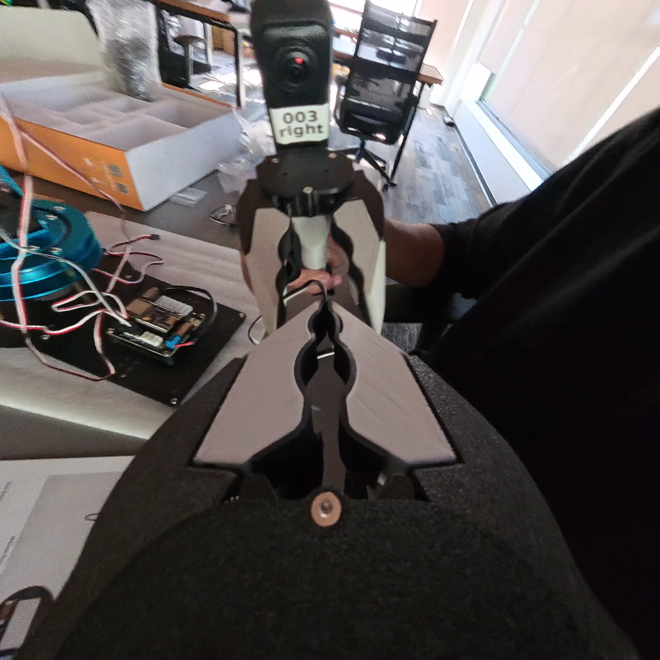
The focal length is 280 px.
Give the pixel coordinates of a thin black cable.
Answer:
[323,290]

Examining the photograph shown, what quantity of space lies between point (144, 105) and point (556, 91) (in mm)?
3124

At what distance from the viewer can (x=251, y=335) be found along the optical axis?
0.330m

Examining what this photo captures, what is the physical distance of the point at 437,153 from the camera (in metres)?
3.368

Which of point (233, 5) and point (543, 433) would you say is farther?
point (233, 5)

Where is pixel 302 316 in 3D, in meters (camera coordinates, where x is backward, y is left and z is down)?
(-0.118, 0.012, -0.006)

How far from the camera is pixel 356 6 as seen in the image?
14.059ft

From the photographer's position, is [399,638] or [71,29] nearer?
[399,638]

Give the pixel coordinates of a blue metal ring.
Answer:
(43, 250)

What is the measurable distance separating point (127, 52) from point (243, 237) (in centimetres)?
68.7

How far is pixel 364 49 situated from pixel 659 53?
1571mm

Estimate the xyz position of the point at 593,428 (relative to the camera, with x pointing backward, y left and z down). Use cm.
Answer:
(-20.7, -19.7, 7.3)

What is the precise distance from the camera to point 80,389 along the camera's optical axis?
0.255 metres

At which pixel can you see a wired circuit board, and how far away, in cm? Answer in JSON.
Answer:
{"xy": [157, 321], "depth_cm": 27.4}

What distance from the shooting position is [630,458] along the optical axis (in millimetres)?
185

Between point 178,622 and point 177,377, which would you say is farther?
point 177,377

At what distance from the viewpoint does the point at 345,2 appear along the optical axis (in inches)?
168.43

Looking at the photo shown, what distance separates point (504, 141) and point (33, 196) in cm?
372.7

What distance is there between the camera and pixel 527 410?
254 mm

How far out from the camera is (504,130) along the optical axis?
301.4 cm
